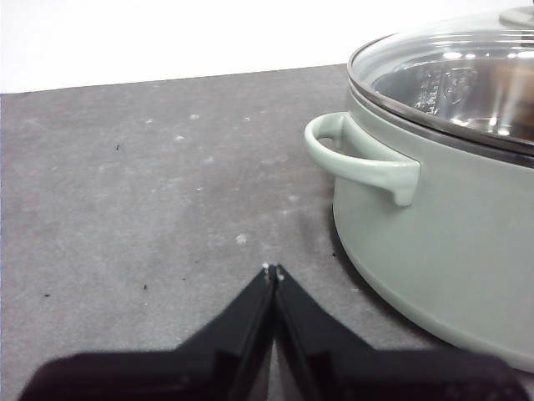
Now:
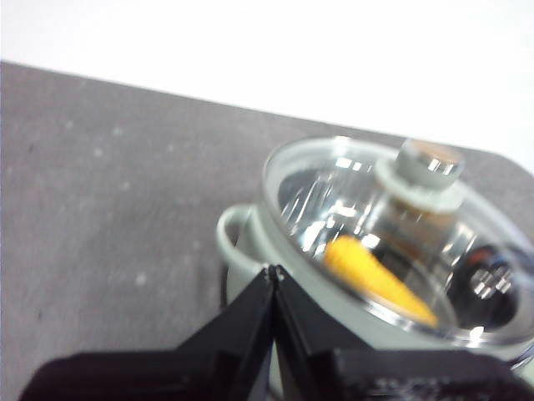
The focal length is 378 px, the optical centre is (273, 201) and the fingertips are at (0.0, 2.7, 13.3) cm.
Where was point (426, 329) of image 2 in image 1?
out of view
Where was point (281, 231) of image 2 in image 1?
[392, 110]
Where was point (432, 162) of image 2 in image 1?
out of view
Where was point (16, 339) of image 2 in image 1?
[123, 313]
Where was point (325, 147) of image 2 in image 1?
[421, 34]
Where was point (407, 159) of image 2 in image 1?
out of view
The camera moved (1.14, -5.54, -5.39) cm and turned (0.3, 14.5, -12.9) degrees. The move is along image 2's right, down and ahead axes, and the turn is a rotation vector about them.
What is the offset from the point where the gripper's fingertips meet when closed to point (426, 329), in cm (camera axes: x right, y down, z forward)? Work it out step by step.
In image 1: out of view, so can't triangulate
Estimated depth ≈ 21.5 cm
Right of the camera = (x - centre x) * depth / focal length = (426 - 273) * 21.5 / 378 = 8.7 cm
Down from the camera = (y - centre y) * depth / focal length = (329 - 201) * 21.5 / 378 = 7.3 cm
Offset = (right, down, depth) - fingertips = (8.7, 7.3, 21.5) - (0.0, 2.7, 13.3) = (8.7, 4.6, 8.2) cm
Would closing now pinch that exact spot? no
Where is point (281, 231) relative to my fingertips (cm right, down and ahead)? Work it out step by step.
In image 1: (392, 110)
Lens distortion: small
Corrected for the turn = (392, 110) rotated by (-0.3, -14.5, 12.9) degrees = (309, 134)
Shift in y = 134 - 231 = -97 px
Pixels from centre = 134 - 201 = -67 px
Depth = (focal length * move down - pixels from centre * move ahead) / shift = (378 * (-5.54) - (-67) * (-5.39)) / (-97) = (-2094.12 - 361.13) / (-97) = -2455.25 / (-97) = 25.3 cm
Right of the camera = (x - centre x) * depth / focal length = (281 - 273) * 25.3 / 378 = 0.5 cm
Down from the camera = (y - centre y) * depth / focal length = (231 - 201) * 25.3 / 378 = 2.0 cm
Offset = (right, down, depth) - fingertips = (0.5, 2.0, 25.3) - (0.0, 2.7, 13.3) = (0.5, -0.7, 12.0) cm
Would closing now pinch that exact spot? no
